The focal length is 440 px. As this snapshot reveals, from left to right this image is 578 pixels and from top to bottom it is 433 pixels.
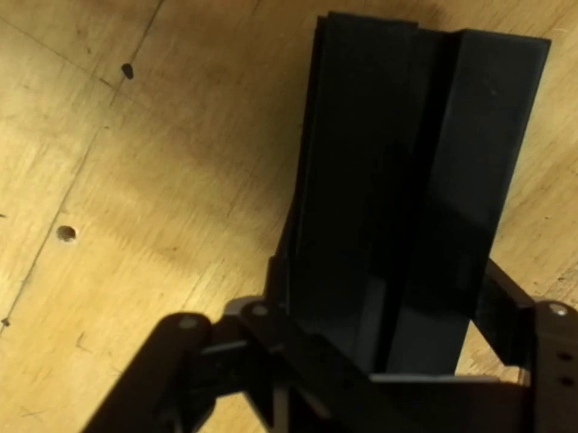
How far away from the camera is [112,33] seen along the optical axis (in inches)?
7.66

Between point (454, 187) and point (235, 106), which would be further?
point (235, 106)

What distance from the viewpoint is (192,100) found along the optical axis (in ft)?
0.67

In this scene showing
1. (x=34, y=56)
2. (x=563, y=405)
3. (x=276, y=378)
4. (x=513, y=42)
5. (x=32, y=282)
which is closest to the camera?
(x=563, y=405)

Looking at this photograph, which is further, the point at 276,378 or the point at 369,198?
the point at 369,198

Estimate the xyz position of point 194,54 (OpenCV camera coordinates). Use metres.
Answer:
(-0.042, -0.072, 0.196)

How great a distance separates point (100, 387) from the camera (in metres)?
0.27

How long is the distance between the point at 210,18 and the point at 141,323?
0.16 m

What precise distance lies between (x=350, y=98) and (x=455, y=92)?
3.0 centimetres

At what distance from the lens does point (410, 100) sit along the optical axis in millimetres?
132

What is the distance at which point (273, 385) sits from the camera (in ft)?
0.34

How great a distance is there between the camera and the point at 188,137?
0.688ft

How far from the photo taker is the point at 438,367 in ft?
0.52

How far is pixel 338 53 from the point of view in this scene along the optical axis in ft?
0.40

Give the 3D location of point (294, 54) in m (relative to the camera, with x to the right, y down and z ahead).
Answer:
(0.003, -0.071, 0.195)

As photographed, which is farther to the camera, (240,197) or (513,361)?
(240,197)

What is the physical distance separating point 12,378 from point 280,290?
219 millimetres

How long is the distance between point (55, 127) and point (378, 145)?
159 mm

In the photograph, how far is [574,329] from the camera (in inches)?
4.33

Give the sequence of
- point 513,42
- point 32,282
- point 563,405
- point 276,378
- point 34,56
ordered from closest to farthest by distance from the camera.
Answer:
point 563,405, point 276,378, point 513,42, point 34,56, point 32,282

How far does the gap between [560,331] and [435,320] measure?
0.05 metres

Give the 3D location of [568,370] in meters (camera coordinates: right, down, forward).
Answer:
(0.057, 0.032, 0.089)

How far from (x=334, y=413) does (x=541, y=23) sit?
188mm
